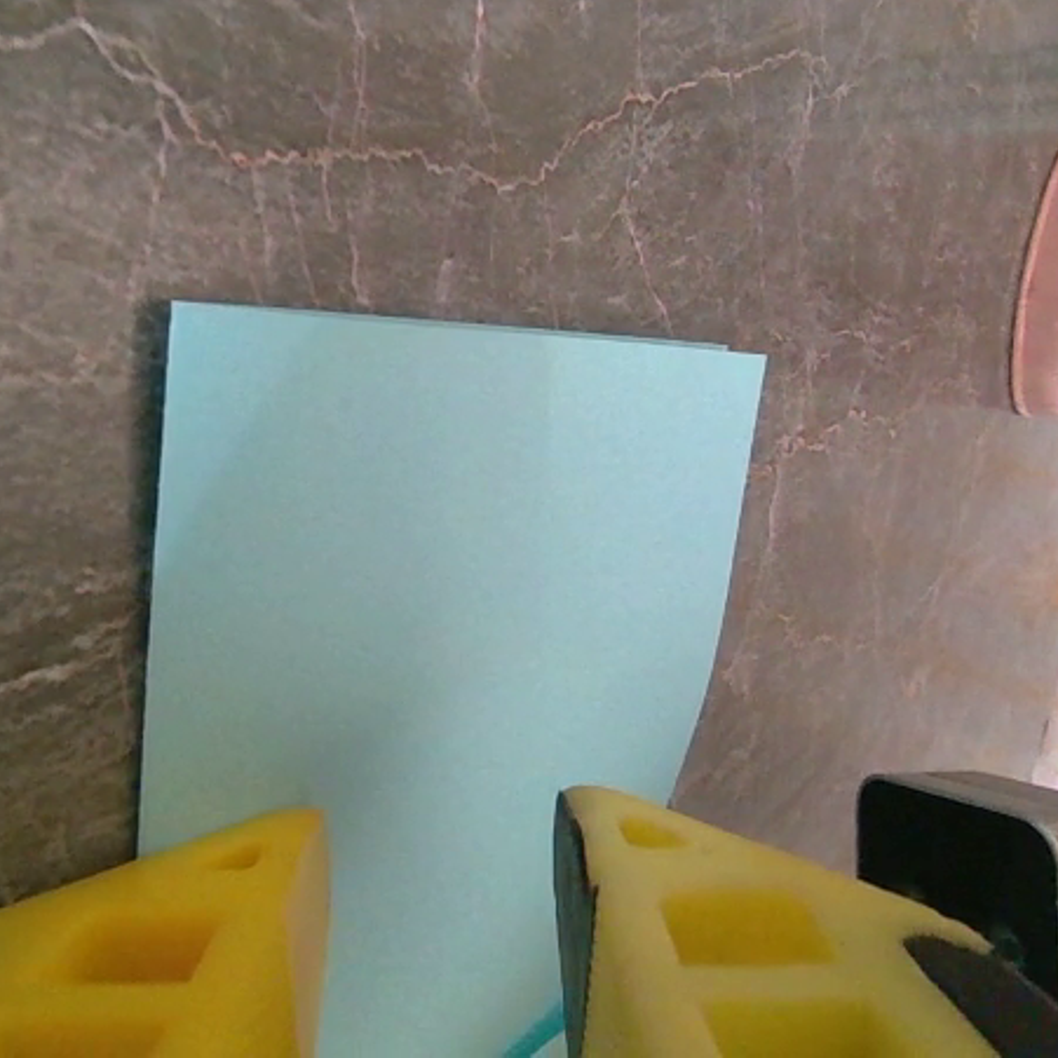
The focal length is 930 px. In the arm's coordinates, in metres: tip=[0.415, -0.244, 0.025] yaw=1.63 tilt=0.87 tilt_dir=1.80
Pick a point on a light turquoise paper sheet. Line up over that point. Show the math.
Light turquoise paper sheet: at (442, 552)
Where the gripper would land: (373, 795)
Gap right in the picture ≈ 0.011 m
Gap up in the picture ≈ 0.025 m
Picture right, in the arm's axes = (cos(yaw), sin(yaw)) = (cos(1.63), sin(1.63)) = (-0.059, 0.998)
Picture up, in the arm's axes = (-sin(yaw), cos(yaw)) = (-0.998, -0.059)
Move = gap right × picture right + gap up × picture up = 0.011 × (-0.059, 0.998) + 0.025 × (-0.998, -0.059) = (-0.026, 0.010) m
Target = tip + move = (0.415, -0.244) + (-0.026, 0.010) = (0.389, -0.234) m
Distance to move = √((-0.026)² + 0.010²) = 0.028 m
Lined up already (within 0.02 m)? 0.028 ≥ 0.02, so no
